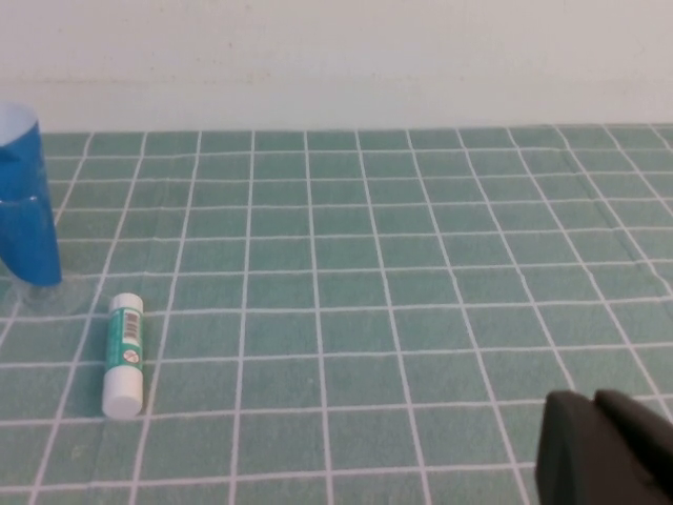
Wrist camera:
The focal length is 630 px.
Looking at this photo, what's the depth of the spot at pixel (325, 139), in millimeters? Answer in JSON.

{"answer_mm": 580}

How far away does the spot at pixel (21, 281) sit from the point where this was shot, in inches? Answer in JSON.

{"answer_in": 15.5}

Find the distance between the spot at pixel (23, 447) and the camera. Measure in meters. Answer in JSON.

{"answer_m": 0.320}

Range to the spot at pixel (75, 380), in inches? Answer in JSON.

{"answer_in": 14.0}

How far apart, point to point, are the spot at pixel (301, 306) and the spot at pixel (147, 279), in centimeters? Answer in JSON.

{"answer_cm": 10.4}

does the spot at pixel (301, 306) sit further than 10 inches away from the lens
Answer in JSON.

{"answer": true}

